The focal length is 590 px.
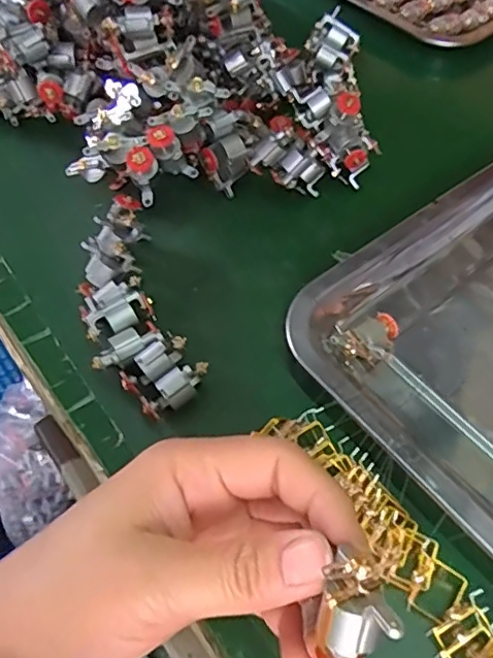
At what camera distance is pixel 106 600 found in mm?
173

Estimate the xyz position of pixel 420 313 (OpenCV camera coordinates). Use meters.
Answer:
(0.097, -0.009, 0.323)

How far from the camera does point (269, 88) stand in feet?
1.347

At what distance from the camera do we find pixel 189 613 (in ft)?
0.567

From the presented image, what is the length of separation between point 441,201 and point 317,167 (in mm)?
81

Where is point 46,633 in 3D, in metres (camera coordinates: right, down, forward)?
(-0.056, 0.086, 0.178)

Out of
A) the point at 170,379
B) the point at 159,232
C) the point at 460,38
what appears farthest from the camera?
the point at 460,38

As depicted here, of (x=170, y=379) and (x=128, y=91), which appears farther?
(x=128, y=91)

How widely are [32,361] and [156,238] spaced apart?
97 mm

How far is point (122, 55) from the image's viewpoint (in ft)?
1.067

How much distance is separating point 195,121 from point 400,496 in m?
0.220

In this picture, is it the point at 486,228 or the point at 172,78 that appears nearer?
the point at 172,78

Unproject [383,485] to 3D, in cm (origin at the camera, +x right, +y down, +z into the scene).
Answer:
(5.8, 6.6, 25.3)

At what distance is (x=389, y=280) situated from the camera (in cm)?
32.8

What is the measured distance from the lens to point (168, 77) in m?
0.318

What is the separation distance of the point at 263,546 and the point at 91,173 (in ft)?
0.866

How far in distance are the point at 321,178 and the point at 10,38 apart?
0.210 meters

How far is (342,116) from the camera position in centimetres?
33.9

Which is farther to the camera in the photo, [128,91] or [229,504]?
[128,91]

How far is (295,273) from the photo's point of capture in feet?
1.162

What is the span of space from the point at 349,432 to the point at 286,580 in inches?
4.03

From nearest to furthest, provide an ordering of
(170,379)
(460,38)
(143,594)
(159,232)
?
(143,594) → (170,379) → (159,232) → (460,38)

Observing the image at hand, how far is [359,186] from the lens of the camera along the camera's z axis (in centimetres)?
38.7
